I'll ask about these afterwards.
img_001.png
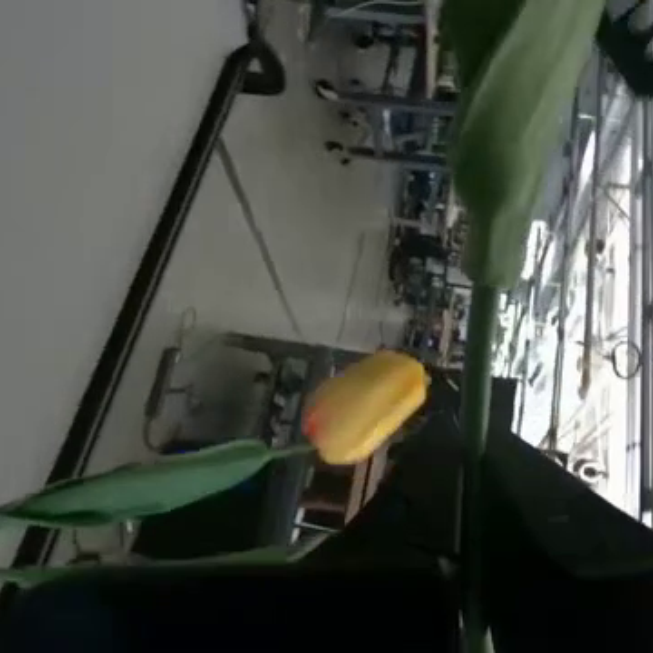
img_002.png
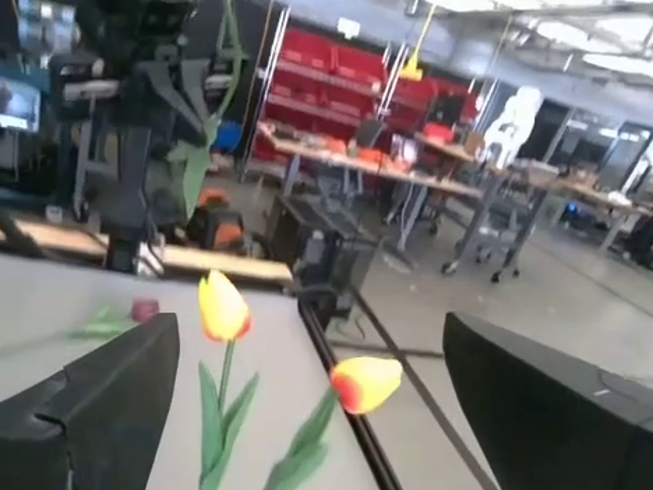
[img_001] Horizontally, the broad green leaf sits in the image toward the right.
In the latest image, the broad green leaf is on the left.
